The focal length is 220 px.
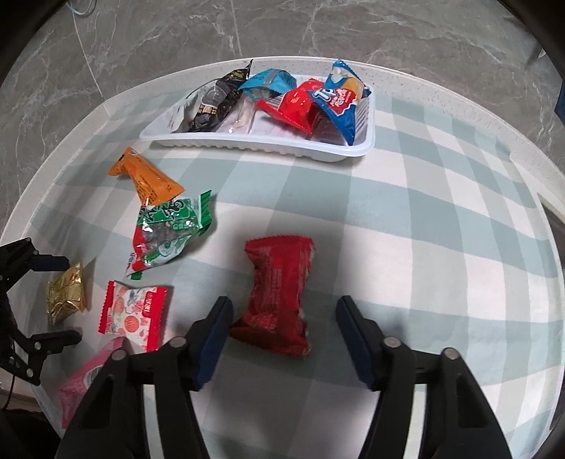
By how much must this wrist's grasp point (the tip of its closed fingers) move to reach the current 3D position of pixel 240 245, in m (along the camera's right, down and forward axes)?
(-0.031, -0.035, 0.020)

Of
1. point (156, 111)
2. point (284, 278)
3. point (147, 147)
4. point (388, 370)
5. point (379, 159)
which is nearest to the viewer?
point (388, 370)

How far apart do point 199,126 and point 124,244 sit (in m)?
0.157

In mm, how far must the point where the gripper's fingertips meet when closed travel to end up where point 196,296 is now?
58

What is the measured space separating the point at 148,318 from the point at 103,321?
2.10 inches

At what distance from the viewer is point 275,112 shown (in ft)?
0.635

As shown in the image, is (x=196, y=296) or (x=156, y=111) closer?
(x=196, y=296)

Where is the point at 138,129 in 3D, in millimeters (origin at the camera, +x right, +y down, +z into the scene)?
(-249, -197, 277)

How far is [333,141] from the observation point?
0.198 meters

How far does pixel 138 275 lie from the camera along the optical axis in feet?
0.458

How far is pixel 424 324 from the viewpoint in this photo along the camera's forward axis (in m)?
0.108

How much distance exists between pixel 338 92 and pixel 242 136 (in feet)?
0.297

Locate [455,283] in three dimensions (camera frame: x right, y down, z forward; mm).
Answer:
(123, 29, 117)

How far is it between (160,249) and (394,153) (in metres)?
0.226

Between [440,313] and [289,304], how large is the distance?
10.1 centimetres

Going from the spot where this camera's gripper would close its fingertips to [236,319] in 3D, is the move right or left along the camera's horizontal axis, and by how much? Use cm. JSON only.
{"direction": "left", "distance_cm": 2.9}

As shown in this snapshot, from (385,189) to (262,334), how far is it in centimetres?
14.5

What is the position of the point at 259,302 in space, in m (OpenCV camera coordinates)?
(-0.013, 0.031, 0.112)

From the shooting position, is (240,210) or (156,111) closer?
(240,210)

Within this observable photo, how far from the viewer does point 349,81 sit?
6.22 inches

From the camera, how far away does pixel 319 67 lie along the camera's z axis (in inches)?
9.61

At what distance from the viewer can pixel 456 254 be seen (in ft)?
0.420

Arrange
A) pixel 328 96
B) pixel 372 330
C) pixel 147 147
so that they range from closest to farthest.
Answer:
1. pixel 372 330
2. pixel 328 96
3. pixel 147 147

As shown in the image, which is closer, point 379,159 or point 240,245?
point 240,245

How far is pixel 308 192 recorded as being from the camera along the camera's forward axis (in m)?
0.167

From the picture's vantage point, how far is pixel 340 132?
150mm

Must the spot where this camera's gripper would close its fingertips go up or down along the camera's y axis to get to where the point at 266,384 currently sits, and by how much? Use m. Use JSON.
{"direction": "down", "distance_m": 0.042}
